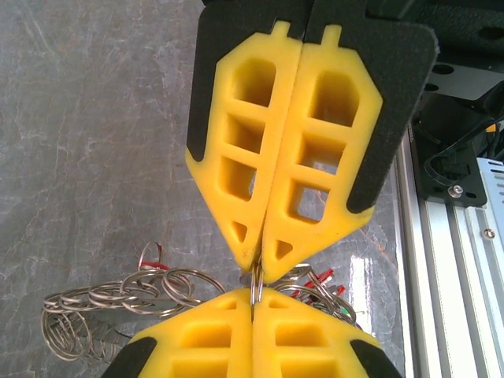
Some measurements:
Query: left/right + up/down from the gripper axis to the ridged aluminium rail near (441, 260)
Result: right: 0.181 metres; down: 0.117 metres
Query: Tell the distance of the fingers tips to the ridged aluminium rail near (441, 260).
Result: 0.274 metres
